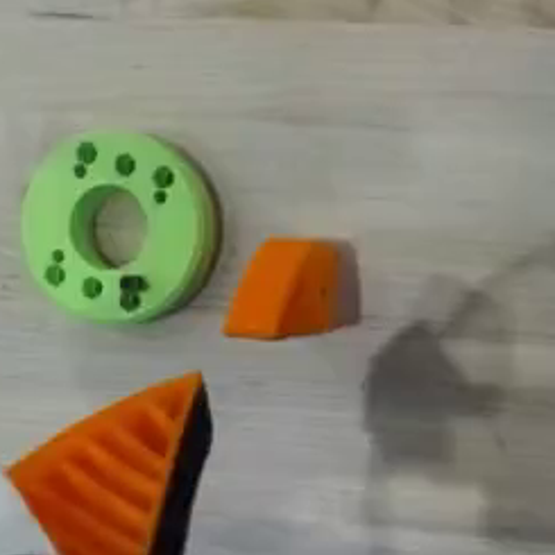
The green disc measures 8.9 centimeters across.
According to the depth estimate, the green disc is 36.8 centimeters from the camera.
